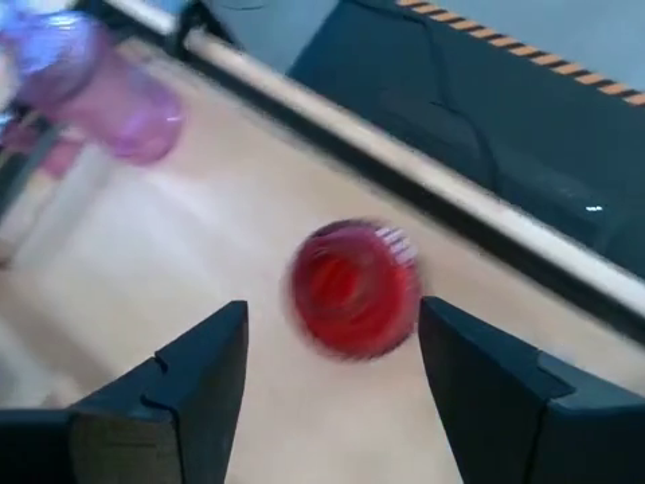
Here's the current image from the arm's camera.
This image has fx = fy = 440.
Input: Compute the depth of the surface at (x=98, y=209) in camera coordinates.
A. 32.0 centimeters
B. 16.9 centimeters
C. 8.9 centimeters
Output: A.
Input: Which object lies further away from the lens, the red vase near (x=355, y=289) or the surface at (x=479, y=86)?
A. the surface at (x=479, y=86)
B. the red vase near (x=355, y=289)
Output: A.
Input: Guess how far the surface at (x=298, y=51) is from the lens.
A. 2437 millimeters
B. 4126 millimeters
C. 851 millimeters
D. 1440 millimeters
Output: D.
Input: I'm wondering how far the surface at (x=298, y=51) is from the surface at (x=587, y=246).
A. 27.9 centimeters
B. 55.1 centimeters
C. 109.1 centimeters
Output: C.
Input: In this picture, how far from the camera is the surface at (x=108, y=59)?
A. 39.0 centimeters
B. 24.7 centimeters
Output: B.
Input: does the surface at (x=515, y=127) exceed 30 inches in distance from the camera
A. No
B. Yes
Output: B.
